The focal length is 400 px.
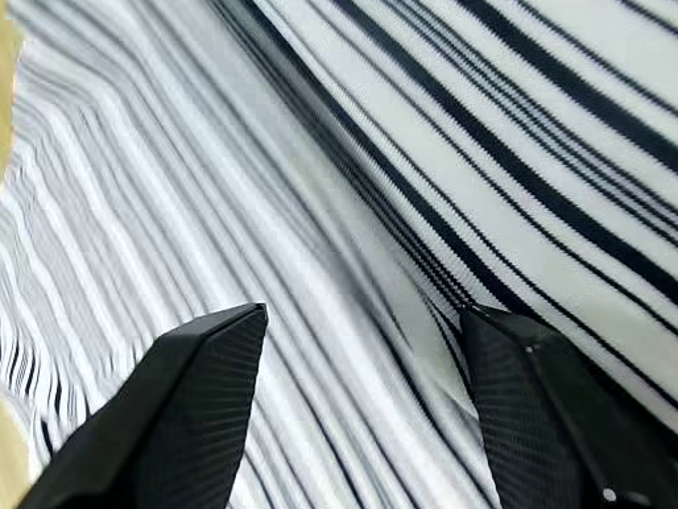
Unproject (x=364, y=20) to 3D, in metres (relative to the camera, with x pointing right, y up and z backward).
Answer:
(0.007, 0.063, -0.115)

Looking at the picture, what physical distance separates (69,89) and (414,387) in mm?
202

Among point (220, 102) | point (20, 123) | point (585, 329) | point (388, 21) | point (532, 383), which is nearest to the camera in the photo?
point (532, 383)

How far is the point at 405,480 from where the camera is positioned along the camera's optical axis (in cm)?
10.8

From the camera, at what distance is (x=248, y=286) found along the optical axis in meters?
0.144

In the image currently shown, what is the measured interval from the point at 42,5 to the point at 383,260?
0.204 metres

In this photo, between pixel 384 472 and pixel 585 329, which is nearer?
pixel 585 329

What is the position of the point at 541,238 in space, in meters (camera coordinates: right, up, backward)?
(0.045, 0.004, -0.086)

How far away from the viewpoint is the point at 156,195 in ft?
0.569

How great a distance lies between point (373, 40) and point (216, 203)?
0.078 m

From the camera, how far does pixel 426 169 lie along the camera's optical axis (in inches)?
4.08

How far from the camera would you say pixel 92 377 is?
19.7 cm

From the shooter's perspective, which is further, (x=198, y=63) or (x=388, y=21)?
(x=198, y=63)

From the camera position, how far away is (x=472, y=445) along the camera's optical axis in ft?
0.317

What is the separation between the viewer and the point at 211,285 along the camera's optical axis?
0.510 feet

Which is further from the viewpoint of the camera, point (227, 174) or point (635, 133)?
point (227, 174)

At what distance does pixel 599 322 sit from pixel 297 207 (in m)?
0.091

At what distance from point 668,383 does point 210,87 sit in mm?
162

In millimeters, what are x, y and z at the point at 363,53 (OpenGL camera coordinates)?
(7, 55, -116)

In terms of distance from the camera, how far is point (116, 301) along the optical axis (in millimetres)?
187

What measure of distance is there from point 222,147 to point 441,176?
0.284 feet

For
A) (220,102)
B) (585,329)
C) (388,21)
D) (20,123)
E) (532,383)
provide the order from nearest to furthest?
(532,383) < (585,329) < (388,21) < (220,102) < (20,123)

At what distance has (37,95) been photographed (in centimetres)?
21.0
